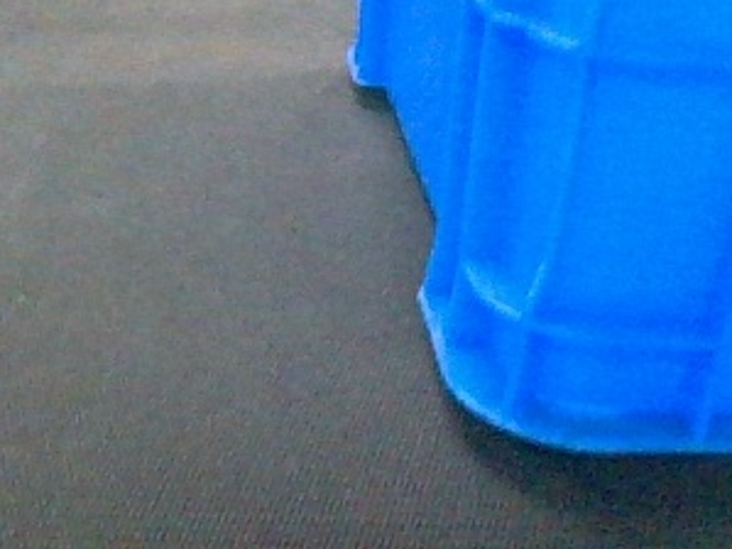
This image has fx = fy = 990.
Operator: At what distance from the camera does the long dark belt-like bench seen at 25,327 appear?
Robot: 26.9 centimetres
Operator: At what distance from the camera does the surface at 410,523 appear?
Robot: 21.1 centimetres
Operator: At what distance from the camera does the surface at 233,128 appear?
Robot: 43.1 centimetres
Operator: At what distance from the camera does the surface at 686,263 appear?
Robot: 20.9 centimetres
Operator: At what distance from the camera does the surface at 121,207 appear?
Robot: 34.9 centimetres
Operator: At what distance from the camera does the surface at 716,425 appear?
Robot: 22.7 centimetres
